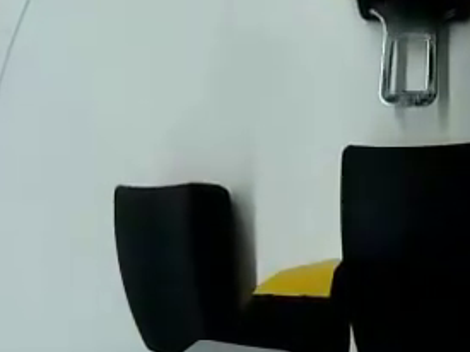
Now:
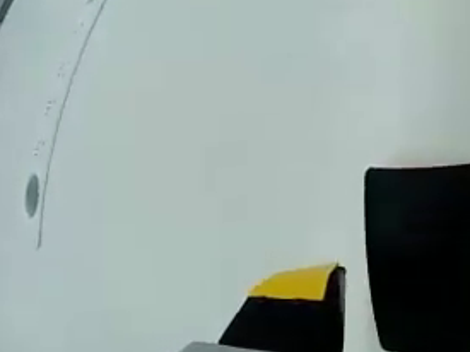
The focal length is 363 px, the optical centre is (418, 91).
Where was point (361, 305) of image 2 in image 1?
hidden
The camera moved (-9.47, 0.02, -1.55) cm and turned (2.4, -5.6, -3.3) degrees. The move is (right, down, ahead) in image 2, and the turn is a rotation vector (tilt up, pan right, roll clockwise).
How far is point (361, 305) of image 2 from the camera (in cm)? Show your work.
In image 1: hidden, so can't triangulate
Depth by eye ≈ 13.9 cm
